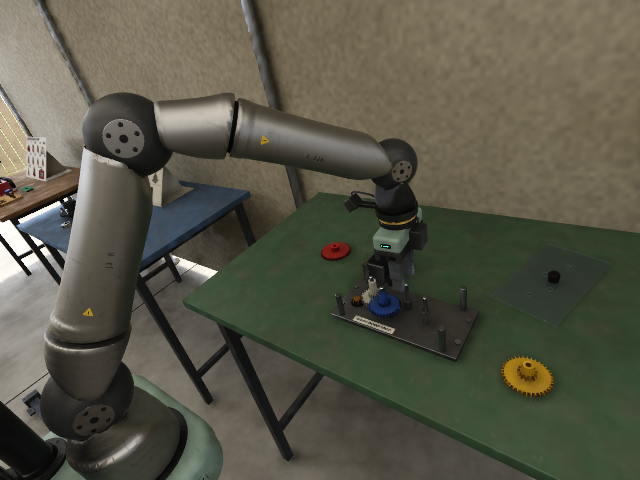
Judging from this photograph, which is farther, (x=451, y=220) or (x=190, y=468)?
(x=451, y=220)

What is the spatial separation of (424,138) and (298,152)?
75.8cm

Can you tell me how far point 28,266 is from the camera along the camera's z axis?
3.368 metres

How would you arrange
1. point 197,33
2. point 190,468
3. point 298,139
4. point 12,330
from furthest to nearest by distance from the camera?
point 12,330
point 197,33
point 190,468
point 298,139

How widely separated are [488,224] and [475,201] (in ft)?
0.595

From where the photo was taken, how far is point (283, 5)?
1.164m

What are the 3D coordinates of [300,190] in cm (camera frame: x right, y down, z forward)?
(-8.4, -21.4, 159.0)

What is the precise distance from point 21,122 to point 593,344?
4.141 m

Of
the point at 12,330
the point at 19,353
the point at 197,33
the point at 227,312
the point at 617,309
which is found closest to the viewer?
the point at 617,309

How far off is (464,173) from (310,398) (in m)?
1.150

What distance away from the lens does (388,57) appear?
3.477 feet

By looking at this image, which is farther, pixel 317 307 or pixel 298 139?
pixel 317 307

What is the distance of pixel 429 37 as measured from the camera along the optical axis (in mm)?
969

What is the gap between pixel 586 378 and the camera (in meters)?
0.583

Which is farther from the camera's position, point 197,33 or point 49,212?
point 49,212

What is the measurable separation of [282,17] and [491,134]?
0.754 m

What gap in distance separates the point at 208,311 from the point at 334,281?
0.323m

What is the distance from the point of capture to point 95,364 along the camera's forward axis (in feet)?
1.570

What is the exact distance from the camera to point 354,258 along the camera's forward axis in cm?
97.8

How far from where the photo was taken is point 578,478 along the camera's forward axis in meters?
0.476

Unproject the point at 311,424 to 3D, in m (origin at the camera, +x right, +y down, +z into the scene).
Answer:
(-0.035, 0.768, 1.531)

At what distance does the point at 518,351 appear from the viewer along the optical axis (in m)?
0.647

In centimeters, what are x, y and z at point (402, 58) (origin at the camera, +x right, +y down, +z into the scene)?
(23.3, -51.3, 103.8)
